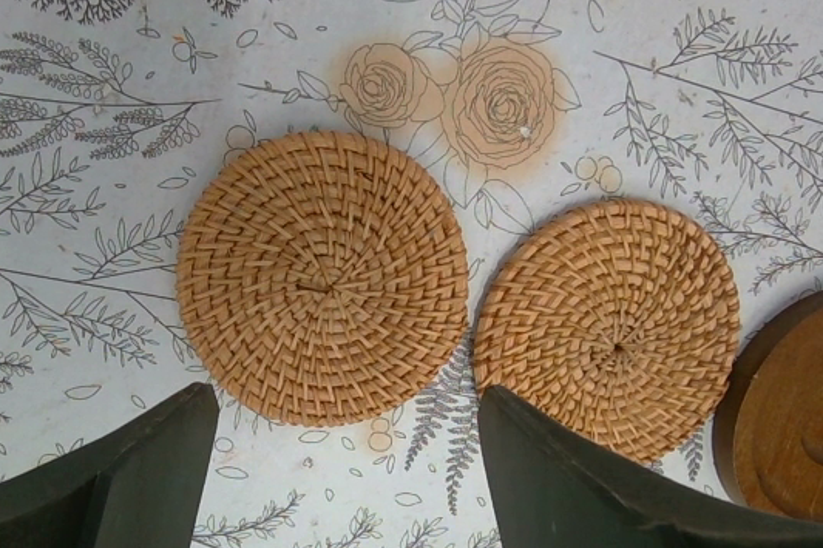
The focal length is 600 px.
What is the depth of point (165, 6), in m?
0.18
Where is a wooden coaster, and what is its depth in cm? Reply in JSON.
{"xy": [783, 414], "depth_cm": 23.7}
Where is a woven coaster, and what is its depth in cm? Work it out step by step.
Position in the image: (323, 253)
Endpoints: (322, 133), (322, 425)
Apparent size = 425 - 133 = 292 px
True size ≈ 9.7 cm
Depth = focal length * true size / apparent size = 600 * 9.7 / 292 = 19.9 cm
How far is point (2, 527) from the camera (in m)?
0.06
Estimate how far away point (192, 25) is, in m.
0.18
